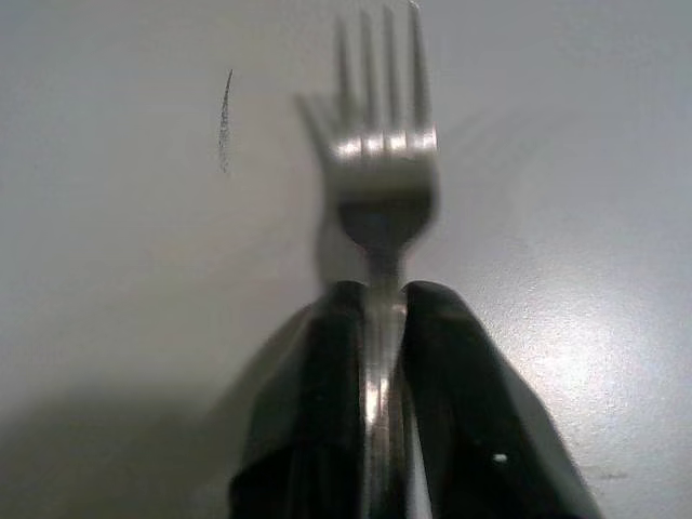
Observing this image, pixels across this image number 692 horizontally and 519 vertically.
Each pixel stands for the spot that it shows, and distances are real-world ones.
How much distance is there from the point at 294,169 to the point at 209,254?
0.108 ft

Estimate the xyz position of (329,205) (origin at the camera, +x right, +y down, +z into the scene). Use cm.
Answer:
(-0.6, -1.5, 11.6)

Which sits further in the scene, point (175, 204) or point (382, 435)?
point (175, 204)

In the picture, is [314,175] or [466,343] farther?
[314,175]

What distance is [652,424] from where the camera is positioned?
0.102 m

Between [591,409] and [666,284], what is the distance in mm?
38

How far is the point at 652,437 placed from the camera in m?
0.101

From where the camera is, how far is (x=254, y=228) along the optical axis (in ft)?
0.387

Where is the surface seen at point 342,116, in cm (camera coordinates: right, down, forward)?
(-0.2, -4.1, 12.3)

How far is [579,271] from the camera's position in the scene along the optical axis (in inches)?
4.43

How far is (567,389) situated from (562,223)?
0.141ft

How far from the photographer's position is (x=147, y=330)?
0.369ft

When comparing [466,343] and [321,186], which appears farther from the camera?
[321,186]

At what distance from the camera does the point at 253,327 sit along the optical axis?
11.0 cm

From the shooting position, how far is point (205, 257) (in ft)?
0.385

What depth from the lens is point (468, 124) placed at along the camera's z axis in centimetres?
12.3

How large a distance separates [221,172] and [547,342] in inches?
3.88

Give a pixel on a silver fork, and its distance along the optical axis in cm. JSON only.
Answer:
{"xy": [382, 162], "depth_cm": 11.9}
